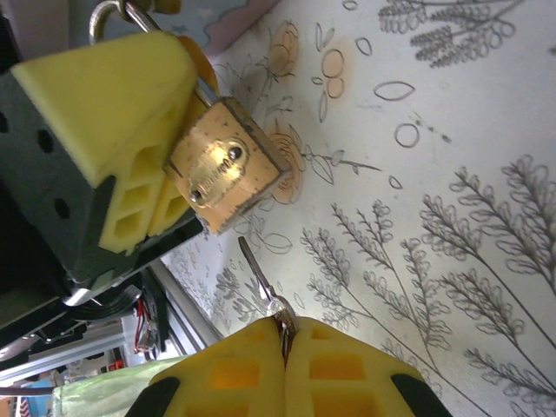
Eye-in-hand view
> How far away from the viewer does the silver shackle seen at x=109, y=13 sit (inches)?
It's about 4 inches away.
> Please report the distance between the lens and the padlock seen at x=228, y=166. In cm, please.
Close to 9 centimetres.
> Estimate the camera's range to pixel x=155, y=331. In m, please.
That's 0.35 metres.
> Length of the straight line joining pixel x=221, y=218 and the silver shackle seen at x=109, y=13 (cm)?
I get 7 centimetres.
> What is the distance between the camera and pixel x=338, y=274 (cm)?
It's roughly 11 centimetres from the lens.
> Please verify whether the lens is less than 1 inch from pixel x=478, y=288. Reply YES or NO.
NO
